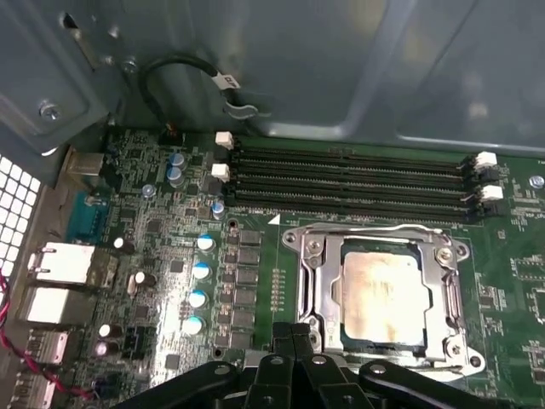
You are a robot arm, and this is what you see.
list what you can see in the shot A green motherboard with a CPU in its socket, black memory slots, capacitors, rear ports, a black cable with a white tag, a red cable, a grey metal case and a black gripper.
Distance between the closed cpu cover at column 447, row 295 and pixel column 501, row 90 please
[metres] I get 0.103 m.
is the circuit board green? yes, it's green
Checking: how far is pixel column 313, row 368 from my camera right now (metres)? I'd say 0.108 m.
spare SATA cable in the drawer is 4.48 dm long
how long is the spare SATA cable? The spare SATA cable is 4.48 dm long.
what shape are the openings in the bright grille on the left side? roughly square
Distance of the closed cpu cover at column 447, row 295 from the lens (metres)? Roughly 0.171 m.
